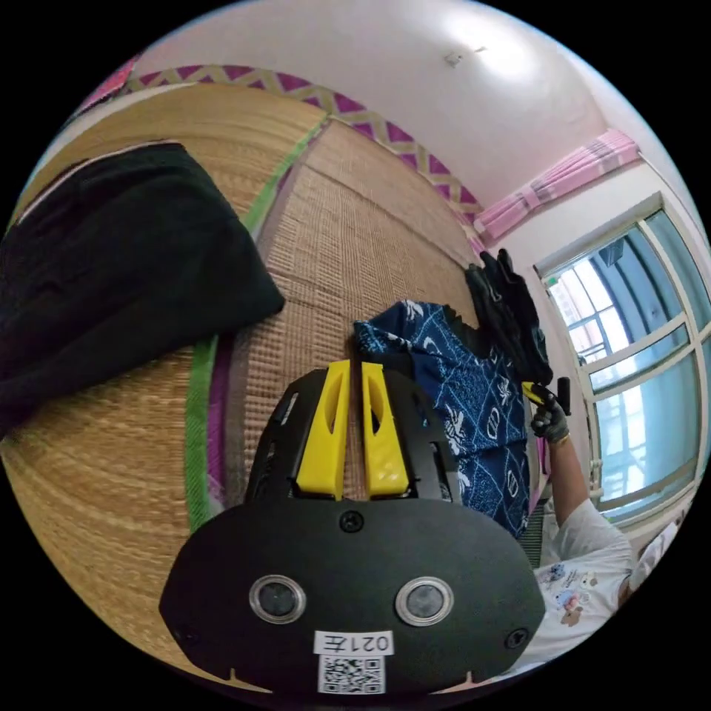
In terms of distance to the camera, between point (374, 268) and point (310, 351) the larger belongs to point (374, 268).
In this photo, of point (474, 403) and point (213, 330), the more distant one is point (474, 403).
From the viewpoint of this photo, point (515, 503) is 424 mm away.
Judging by eye, point (450, 260) is 701 mm from the camera.
Measured from the camera, point (535, 315) is 524 mm away.
Going straight from point (450, 260) to point (535, 315) covers 369 mm.
Point (474, 403) and point (310, 351) are 373 mm apart.
